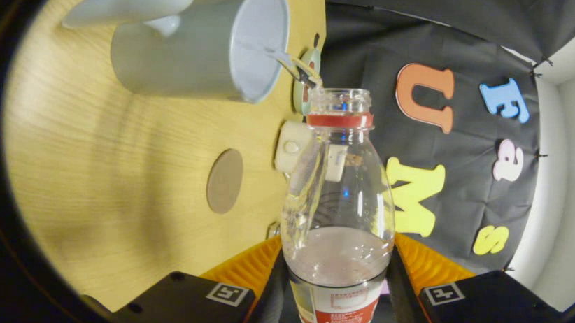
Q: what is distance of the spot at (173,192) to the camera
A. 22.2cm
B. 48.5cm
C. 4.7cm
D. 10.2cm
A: A
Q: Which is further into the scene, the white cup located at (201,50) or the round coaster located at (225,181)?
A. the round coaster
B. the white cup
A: A
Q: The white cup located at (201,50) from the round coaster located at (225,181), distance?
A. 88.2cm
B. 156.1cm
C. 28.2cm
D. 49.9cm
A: C
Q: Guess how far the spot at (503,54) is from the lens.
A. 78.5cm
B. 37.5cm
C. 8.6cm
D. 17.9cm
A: A
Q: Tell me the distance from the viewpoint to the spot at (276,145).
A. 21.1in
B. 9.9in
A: A
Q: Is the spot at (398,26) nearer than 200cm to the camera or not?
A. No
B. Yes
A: B
